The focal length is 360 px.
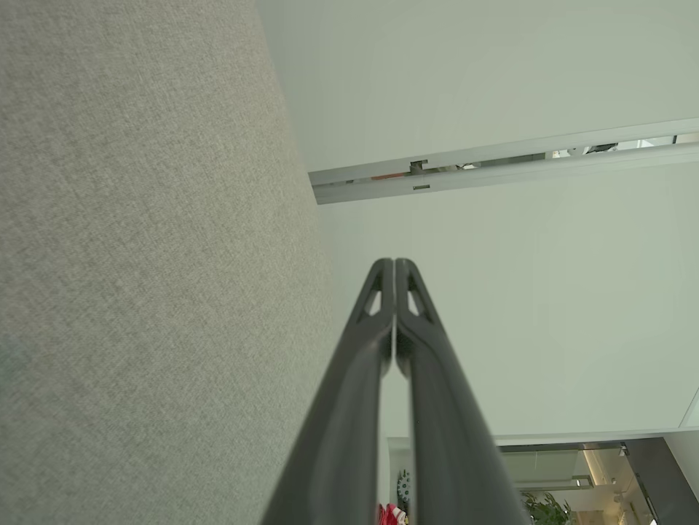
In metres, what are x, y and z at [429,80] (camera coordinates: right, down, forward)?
(0.145, -0.327, 0.614)

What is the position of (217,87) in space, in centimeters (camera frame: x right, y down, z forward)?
(-9.2, -12.3, 25.2)

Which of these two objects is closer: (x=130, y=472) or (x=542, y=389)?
(x=130, y=472)

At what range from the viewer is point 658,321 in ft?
2.660

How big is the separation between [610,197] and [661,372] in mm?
593

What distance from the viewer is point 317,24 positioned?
0.596 metres

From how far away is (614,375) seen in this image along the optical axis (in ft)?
3.045

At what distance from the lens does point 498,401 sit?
106.1 cm

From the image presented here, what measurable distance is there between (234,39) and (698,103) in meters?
0.768

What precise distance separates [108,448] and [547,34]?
0.736 metres

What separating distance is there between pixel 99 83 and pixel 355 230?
66.0cm

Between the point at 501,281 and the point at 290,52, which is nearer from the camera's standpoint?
the point at 290,52

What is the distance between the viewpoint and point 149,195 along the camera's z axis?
0.187 meters

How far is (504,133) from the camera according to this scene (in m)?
0.640

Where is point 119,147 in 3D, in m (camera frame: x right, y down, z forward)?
(-0.108, -0.055, 0.173)

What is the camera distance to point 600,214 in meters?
0.692

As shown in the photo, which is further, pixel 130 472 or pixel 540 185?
pixel 540 185

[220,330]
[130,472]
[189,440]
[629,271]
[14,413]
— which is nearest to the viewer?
[14,413]

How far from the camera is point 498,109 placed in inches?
24.33

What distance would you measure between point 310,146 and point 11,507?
26.67 inches

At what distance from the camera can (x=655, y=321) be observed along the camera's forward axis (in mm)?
812

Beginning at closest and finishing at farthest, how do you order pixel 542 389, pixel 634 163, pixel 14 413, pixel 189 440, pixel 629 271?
1. pixel 14 413
2. pixel 189 440
3. pixel 634 163
4. pixel 629 271
5. pixel 542 389

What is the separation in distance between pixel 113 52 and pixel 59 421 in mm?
166
